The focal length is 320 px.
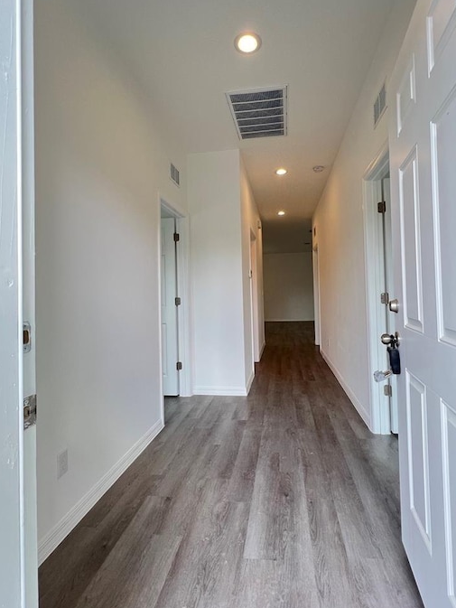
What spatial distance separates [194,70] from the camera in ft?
6.99

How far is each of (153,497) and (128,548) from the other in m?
0.36

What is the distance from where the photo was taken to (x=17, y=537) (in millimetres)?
529

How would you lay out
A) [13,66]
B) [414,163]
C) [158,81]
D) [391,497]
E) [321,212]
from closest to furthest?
1. [13,66]
2. [414,163]
3. [391,497]
4. [158,81]
5. [321,212]

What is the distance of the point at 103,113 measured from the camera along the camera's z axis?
186 cm

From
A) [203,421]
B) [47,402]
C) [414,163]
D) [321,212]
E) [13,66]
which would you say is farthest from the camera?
[321,212]

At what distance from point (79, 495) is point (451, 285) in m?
1.87

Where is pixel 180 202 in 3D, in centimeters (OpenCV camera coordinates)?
(-49, -104, 324)

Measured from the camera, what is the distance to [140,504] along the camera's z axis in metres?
1.75

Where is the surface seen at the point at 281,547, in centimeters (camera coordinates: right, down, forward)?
(23, 104, 140)

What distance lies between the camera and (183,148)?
328 centimetres

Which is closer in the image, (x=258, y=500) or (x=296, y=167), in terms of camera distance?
(x=258, y=500)

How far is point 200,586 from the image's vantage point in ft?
4.06

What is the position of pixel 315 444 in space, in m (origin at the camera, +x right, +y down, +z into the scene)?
(0.63, 1.00, 2.31)

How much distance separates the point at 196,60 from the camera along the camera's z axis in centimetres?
204

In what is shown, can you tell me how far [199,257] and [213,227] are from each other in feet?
1.20

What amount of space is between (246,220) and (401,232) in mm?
2997

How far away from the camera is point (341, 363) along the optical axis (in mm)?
3729

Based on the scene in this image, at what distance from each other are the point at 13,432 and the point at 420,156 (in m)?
1.21

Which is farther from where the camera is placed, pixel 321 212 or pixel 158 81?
pixel 321 212

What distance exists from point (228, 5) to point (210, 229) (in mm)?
2021

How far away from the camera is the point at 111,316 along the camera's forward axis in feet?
6.47
